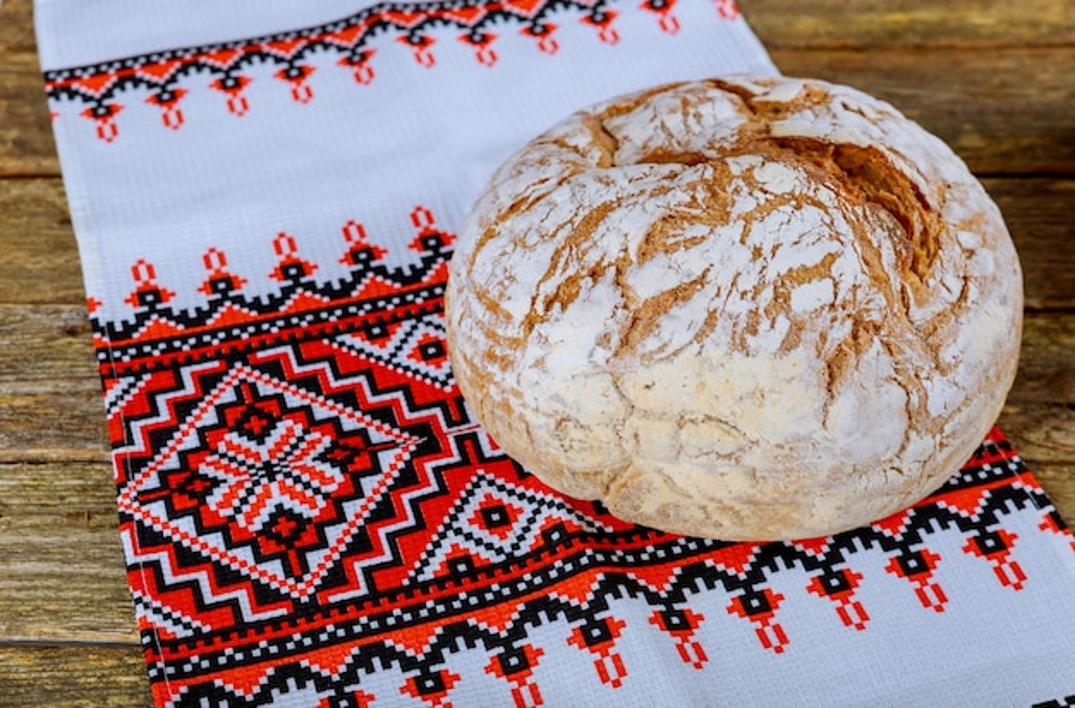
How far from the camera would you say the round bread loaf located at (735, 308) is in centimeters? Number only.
74.2

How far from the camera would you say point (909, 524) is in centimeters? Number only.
81.8

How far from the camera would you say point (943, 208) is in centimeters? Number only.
77.8

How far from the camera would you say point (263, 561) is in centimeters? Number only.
81.1

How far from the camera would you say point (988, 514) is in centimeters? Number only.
82.1

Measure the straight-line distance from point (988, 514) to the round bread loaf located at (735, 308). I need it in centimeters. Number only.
16.2

